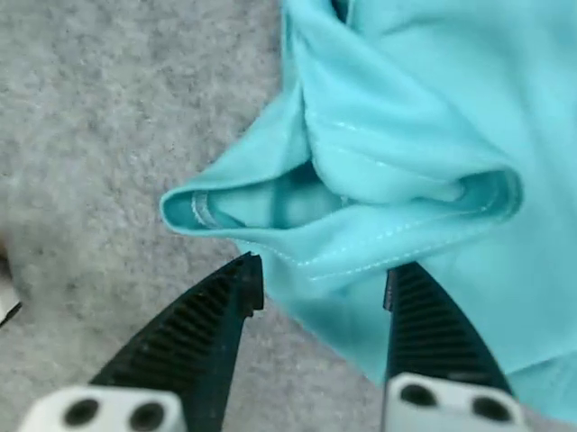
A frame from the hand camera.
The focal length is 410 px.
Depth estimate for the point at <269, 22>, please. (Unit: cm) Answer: approx. 11.7 centimeters
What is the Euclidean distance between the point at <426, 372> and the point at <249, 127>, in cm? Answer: approx. 8.7 centimeters
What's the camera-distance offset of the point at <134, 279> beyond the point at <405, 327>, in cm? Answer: approx. 7.3 centimeters
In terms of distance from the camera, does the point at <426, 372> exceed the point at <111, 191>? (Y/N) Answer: N
